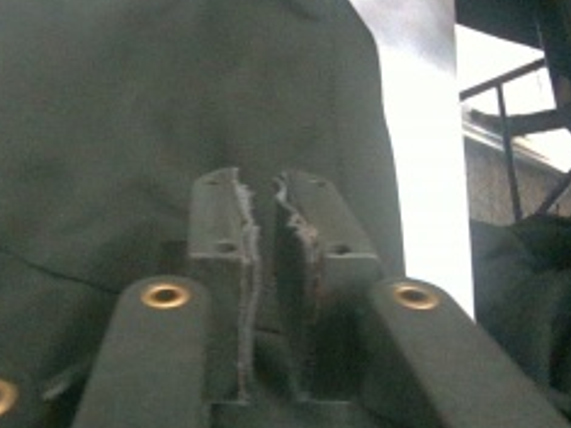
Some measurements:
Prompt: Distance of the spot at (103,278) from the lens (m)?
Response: It's 0.125 m away.

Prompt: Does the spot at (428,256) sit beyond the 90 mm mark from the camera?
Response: Yes

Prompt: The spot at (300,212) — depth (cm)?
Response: The camera is 9.1 cm from the spot at (300,212).

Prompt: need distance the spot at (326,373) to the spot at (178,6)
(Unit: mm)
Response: 172 mm or so.

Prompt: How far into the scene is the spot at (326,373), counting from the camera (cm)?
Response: 8.2 cm or so.

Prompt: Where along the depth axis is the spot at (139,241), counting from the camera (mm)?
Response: Estimated at 142 mm.

